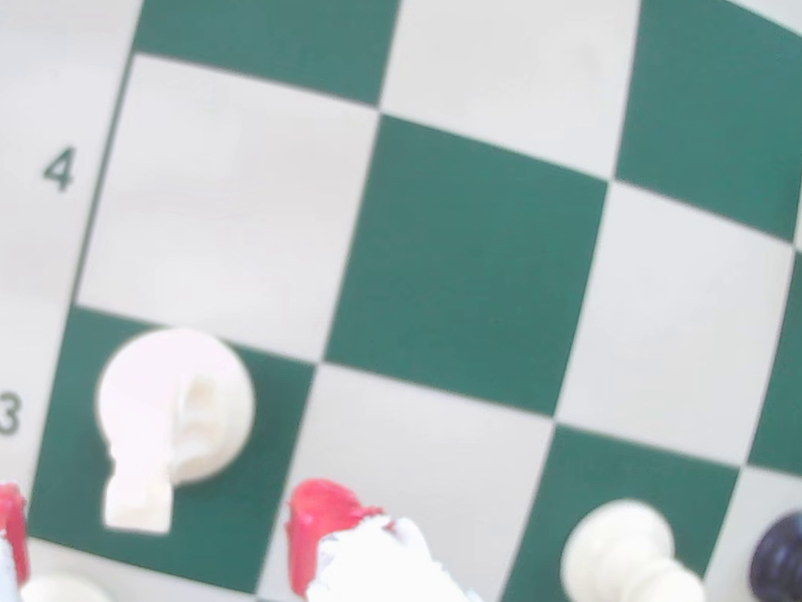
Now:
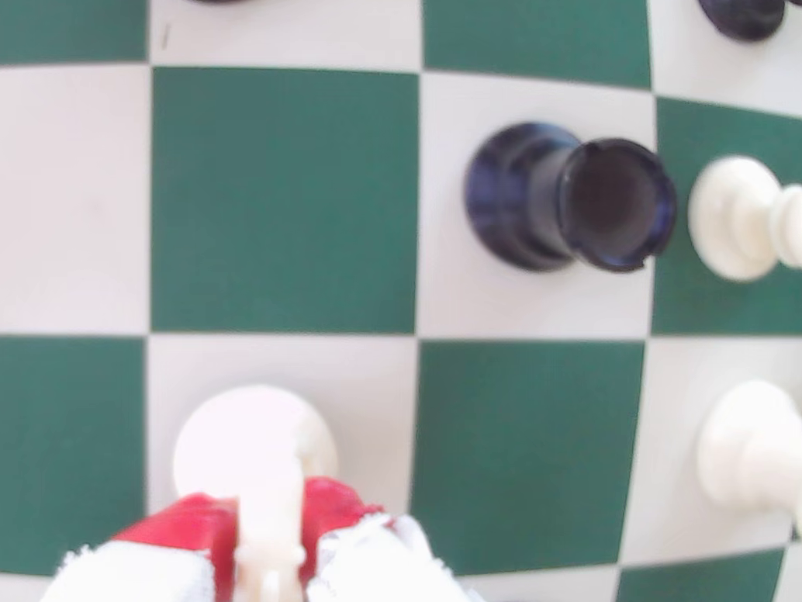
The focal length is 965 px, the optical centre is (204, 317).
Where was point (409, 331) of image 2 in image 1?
[790, 240]
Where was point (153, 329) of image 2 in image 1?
[616, 177]
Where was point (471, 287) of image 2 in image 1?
out of view
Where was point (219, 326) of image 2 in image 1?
[665, 191]
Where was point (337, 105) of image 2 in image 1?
[764, 45]
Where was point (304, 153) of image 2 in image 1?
[741, 73]
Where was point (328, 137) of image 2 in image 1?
[757, 67]
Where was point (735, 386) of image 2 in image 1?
out of view
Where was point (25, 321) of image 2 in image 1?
[510, 137]
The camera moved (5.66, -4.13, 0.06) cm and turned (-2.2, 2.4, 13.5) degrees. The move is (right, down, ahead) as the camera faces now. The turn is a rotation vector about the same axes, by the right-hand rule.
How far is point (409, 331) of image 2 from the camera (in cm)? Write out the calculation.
In image 1: (790, 240)
Lens distortion: too large to triangulate
Estimated depth ~ 13.2 cm
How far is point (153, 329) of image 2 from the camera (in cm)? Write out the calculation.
In image 1: (616, 177)
Lens distortion: too large to triangulate
Estimated depth ~ 13.3 cm
